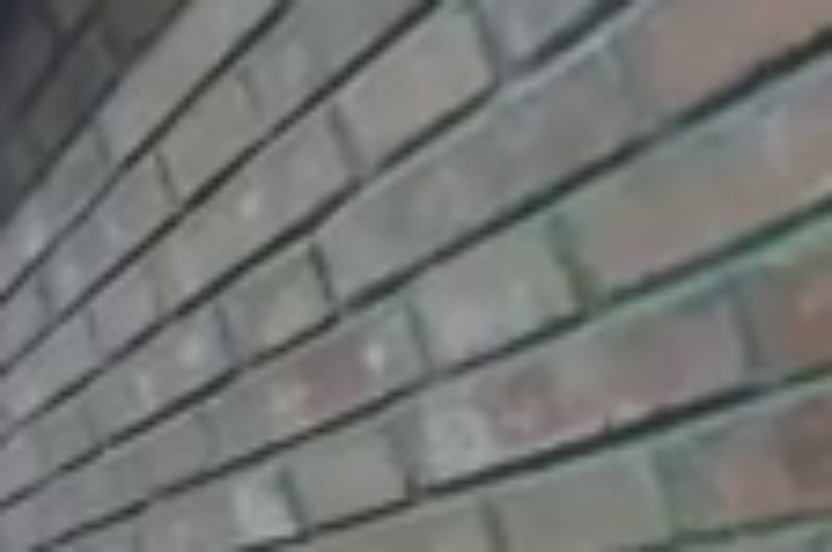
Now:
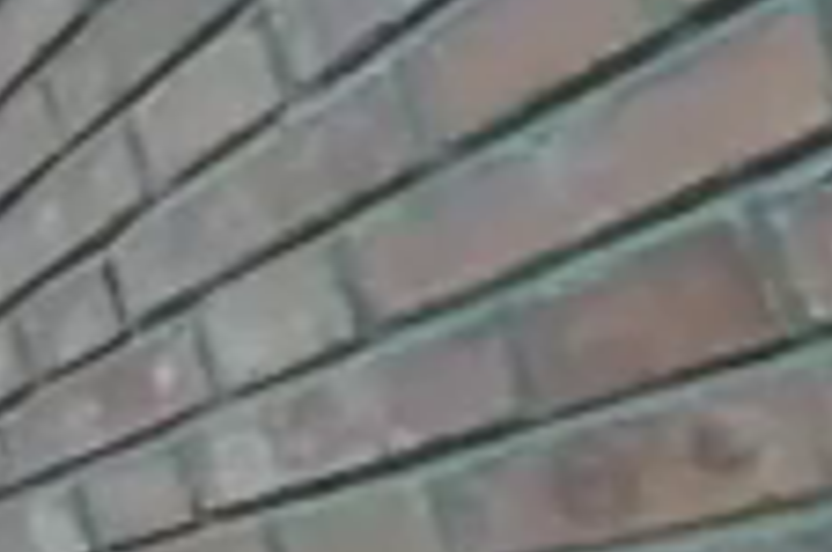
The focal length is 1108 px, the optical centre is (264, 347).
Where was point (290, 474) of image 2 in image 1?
[508, 449]
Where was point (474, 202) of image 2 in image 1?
[697, 173]
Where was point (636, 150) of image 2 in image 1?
out of view
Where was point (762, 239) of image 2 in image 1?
out of view
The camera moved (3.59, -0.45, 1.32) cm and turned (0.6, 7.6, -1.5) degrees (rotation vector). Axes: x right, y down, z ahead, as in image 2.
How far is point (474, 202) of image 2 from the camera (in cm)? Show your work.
Same point in image 1: (697, 173)
Lens distortion: too large to triangulate
Estimated depth ≈ 45.2 cm
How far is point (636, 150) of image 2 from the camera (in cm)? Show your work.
Same point in image 1: out of view, so can't triangulate
Estimated depth ≈ 39.7 cm
